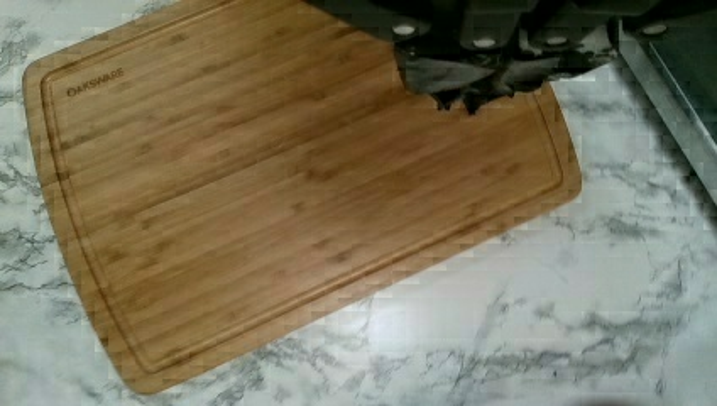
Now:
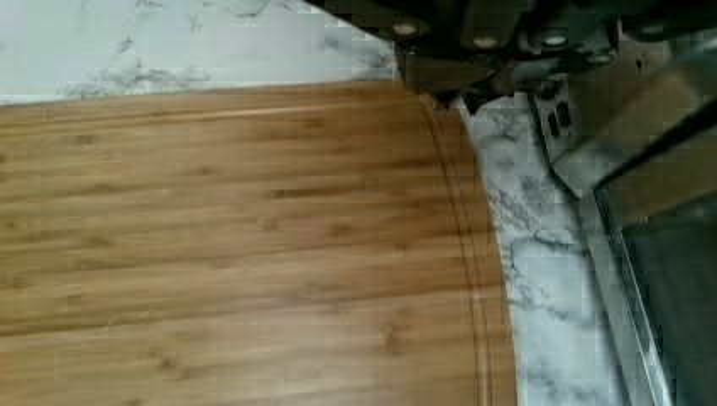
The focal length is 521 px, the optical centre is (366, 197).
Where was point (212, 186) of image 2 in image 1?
[289, 44]
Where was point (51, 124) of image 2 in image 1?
[145, 35]
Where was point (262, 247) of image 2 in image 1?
[345, 76]
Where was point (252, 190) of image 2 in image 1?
[321, 37]
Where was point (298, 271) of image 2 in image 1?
[378, 85]
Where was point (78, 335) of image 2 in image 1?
[238, 177]
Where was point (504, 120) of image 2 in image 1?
out of view
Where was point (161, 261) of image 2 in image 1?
[275, 108]
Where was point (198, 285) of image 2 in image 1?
[309, 116]
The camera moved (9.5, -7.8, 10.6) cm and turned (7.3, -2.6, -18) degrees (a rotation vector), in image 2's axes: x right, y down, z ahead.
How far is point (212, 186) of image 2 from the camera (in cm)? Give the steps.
Match in image 1: (289, 44)
Lens distortion: small
With the camera's turn undone = (289, 44) rotated by (-7.3, 2.6, 18) degrees = (354, 101)
Disparity in x = 354 - 212 = 142 px
Pixels from centre = 354 - 366 = -12 px
Depth = (focal length * move right - pixels from centre * move ahead) / disparity = (521 * 9.5 - (-12) * 10.6) / 142 = (4949.5 - (-127.2)) / 142 = 5076.7 / 142 = 35.8 cm
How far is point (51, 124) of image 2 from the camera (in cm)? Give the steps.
Match in image 1: (145, 35)
Lens distortion: small
With the camera's turn undone = (145, 35) rotated by (-7.3, 2.6, 18) degrees = (227, 53)
Disparity in x = 227 - 51 = 176 px
Pixels from centre = 227 - 366 = -139 px
Depth = (focal length * move right - pixels from centre * move ahead) / disparity = (521 * 9.5 - (-139) * 10.6) / 176 = (4949.5 - (-1473.4)) / 176 = 6422.9 / 176 = 36.5 cm
